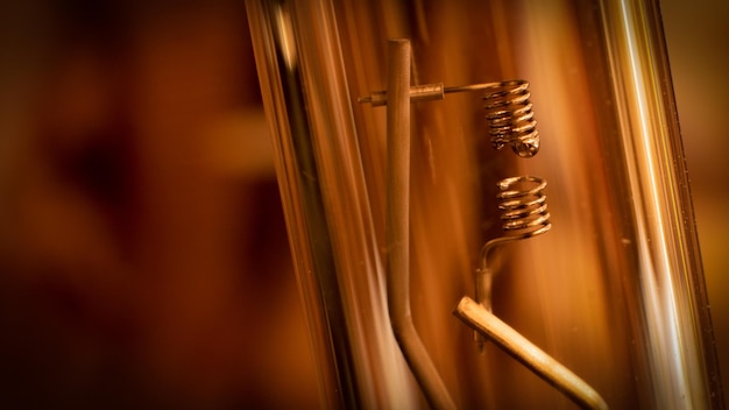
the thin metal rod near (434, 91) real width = 0.1 cm
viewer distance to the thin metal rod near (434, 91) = 8.6 cm
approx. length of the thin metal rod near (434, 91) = 1.1 cm
